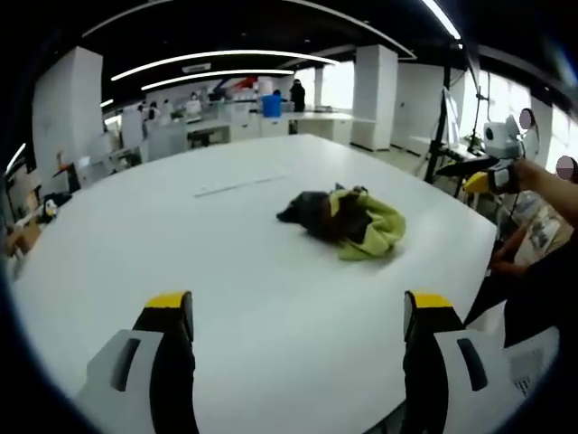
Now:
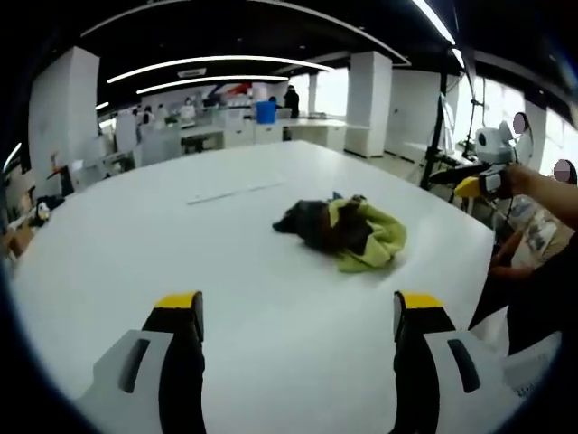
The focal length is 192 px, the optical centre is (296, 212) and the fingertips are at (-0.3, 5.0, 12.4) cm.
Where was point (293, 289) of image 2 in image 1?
[295, 276]
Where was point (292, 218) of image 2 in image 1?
[295, 209]
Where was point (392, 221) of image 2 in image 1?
[391, 211]
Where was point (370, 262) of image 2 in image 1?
[369, 251]
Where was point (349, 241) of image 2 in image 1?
[349, 230]
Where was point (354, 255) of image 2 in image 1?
[353, 244]
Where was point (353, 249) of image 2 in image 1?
[353, 237]
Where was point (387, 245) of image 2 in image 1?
[386, 234]
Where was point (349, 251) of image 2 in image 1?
[348, 240]
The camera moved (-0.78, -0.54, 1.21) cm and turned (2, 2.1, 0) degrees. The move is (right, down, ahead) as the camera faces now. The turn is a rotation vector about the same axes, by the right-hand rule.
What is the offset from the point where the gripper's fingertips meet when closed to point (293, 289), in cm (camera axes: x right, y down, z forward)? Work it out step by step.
Same point in image 1: (295, 276)
Lens distortion: small
Without the rotation = (295, 276) rotated by (-2, -2.1, 0) degrees = (288, 284)
Shift in x = 288 - 293 = -5 px, too small to triangulate
Estimated depth ≈ 24.8 cm
Right of the camera ≈ -0.3 cm
Down from the camera ≈ 10.6 cm
Offset = (right, down, depth) - fingertips = (-0.3, 10.6, 24.8) - (-0.3, 5.0, 12.4) = (0.0, 5.6, 12.4) cm
Between the fingers? no
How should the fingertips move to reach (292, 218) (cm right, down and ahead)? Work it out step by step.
Same point in image 1: (295, 209)
Lens distortion: small
Without the rotation = (295, 209) rotated by (-2, -2.1, 0) degrees = (288, 216)
Shift in x = 288 - 292 = -4 px, too small to triangulate
Estimated depth ≈ 36.6 cm
Right of the camera = (x - centre x) · depth / focal length = (292 - 296) · 36.6 / 192 = -0.8 cm
Down from the camera = (y - centre y) · depth / focal length = (218 - 212) · 36.6 / 192 = 1.1 cm
Offset = (right, down, depth) - fingertips = (-0.8, 1.1, 36.6) - (-0.3, 5.0, 12.4) = (-0.5, -3.9, 24.2) cm
Between the fingers? no
